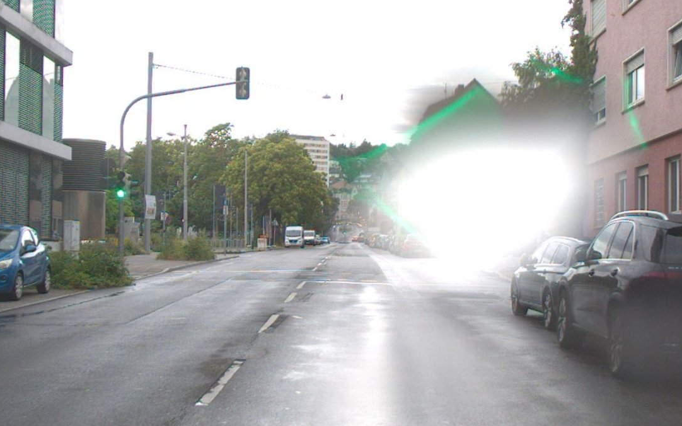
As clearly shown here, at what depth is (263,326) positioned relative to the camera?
50.4 feet

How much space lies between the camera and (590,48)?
33929 millimetres

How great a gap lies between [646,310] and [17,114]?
2879cm

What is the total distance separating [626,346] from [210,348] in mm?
5086

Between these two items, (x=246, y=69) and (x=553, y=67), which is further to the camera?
(x=553, y=67)

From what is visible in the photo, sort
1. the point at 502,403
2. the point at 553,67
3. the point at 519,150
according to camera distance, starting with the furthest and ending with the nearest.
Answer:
the point at 553,67 > the point at 519,150 > the point at 502,403

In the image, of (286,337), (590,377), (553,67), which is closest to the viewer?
(590,377)

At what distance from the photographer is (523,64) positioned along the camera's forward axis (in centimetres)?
7930

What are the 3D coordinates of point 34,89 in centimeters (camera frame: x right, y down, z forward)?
(-1095, -420, 3689)

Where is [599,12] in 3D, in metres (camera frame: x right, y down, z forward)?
(8.49, -6.27, 33.30)

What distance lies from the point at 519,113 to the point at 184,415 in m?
57.2

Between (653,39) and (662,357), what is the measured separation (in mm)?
17600

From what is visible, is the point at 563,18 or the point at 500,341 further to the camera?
the point at 563,18

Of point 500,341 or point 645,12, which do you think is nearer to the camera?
point 500,341

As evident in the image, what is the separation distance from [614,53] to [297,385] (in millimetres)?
23450

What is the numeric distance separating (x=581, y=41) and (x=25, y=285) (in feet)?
69.2

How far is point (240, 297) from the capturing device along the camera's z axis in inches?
873

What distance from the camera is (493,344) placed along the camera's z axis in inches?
545

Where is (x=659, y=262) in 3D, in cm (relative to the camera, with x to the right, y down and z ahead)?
(325, 48, 1026)

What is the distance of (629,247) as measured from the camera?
1141 cm

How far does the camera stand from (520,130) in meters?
62.8

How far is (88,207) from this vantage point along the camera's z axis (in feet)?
165

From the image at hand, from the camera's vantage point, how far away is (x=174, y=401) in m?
8.93
